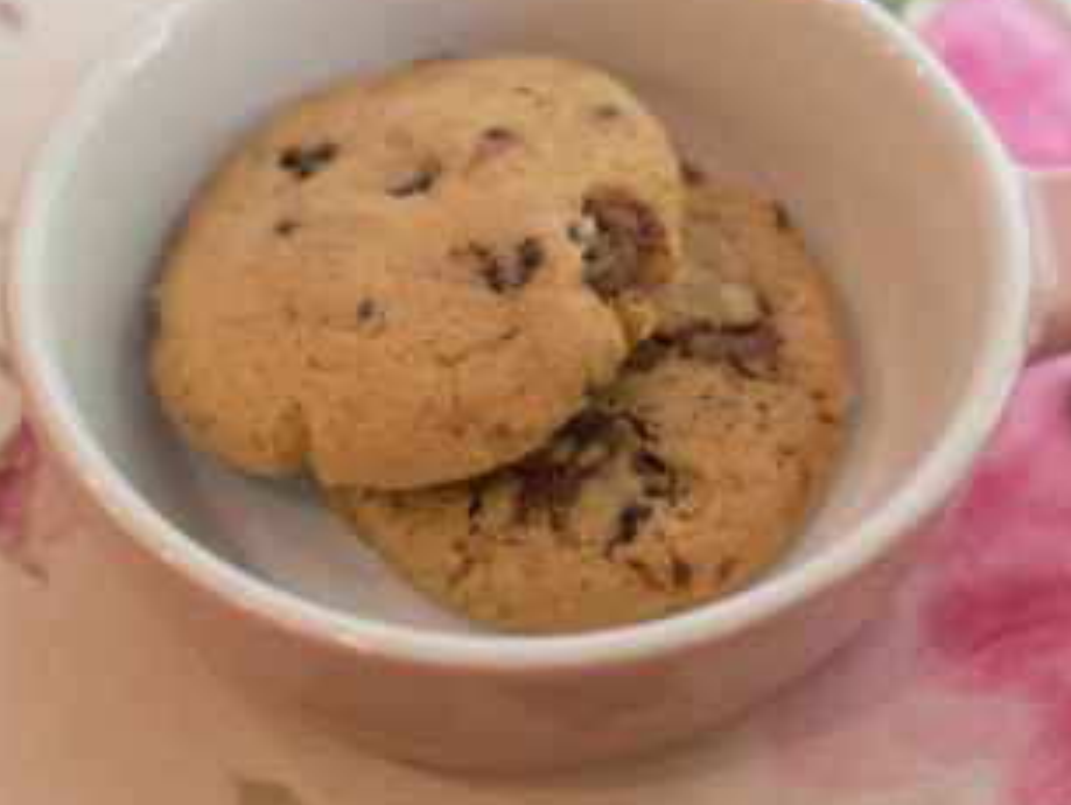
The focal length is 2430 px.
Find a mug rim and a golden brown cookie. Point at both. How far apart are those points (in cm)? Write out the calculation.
Mug rim: pixel (439, 645), depth ≈ 26.4 cm
Golden brown cookie: pixel (418, 274), depth ≈ 30.1 cm
Offset across the image ≈ 4.1 cm
Depth offset = 30.1 - 26.4 = 3.7 cm
Straight-line distance = √(offset across the image² + depth offset²) = √(4.1² + 3.7²) = 5.5 cm
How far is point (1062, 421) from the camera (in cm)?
33.7
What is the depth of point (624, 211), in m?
0.308
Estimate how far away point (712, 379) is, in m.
0.314
